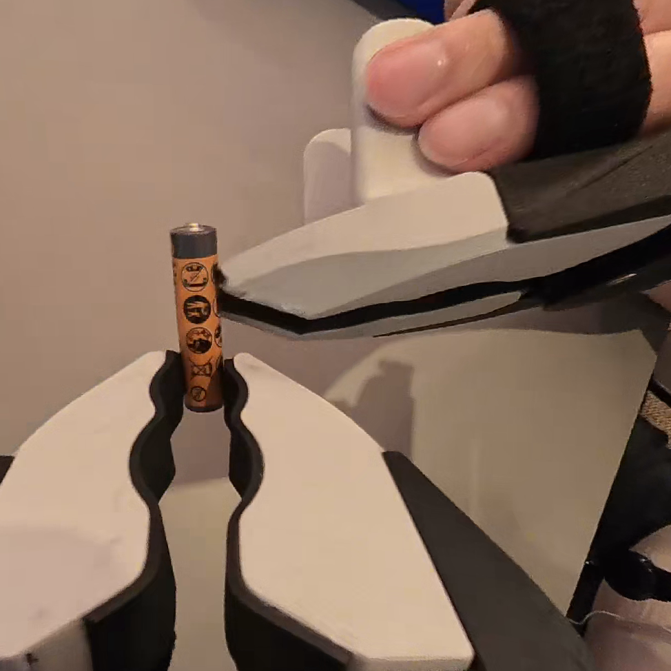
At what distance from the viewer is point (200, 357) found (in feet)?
0.41

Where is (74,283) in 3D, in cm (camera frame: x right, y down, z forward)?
(-15.9, -3.1, 31.7)

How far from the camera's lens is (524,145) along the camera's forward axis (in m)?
0.13

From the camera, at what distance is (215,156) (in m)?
0.38

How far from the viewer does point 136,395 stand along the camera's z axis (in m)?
0.10

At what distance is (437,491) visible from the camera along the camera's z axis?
9.1 cm

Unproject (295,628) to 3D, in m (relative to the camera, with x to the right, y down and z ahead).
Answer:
(-0.005, 0.036, 0.064)

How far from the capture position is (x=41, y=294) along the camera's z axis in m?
0.31

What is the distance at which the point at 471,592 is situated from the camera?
0.245ft

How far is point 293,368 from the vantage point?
0.35 m

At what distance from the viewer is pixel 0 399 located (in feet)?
0.92

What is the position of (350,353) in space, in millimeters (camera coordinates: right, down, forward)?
(6, 14, 362)
